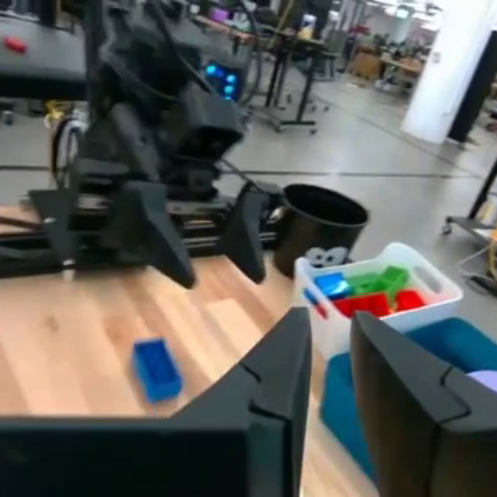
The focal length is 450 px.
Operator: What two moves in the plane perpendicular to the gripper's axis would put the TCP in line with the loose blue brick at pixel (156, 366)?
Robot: left by 14.8 centimetres / down by 21.9 centimetres
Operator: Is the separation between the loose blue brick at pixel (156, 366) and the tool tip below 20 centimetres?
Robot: no
